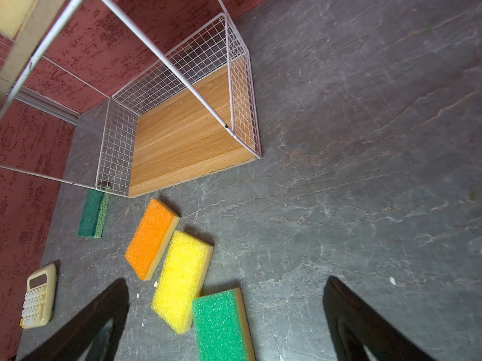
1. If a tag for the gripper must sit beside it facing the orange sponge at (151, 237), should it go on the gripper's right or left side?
Left.
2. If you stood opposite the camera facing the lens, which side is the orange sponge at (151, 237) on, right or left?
Right.
